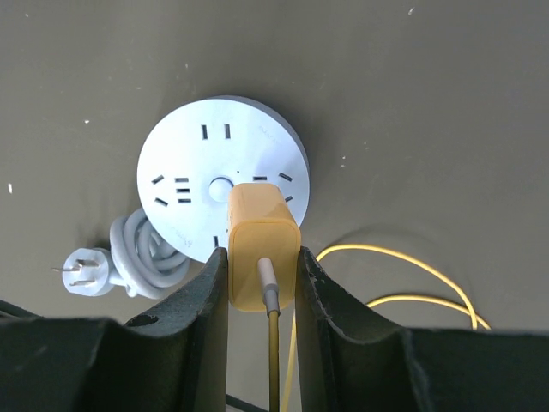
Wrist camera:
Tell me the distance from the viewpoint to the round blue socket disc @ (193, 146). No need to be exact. 0.19 metres
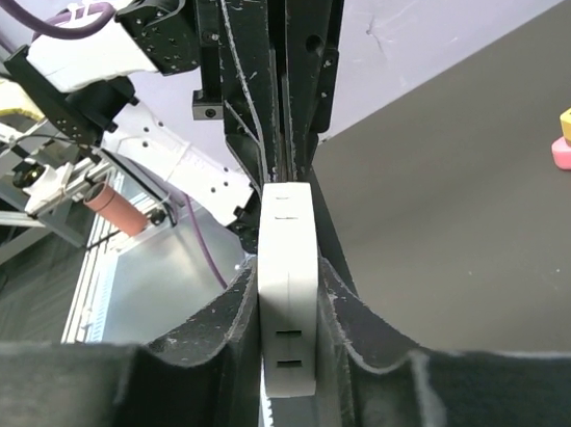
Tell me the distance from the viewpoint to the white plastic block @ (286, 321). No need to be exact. 0.12 metres
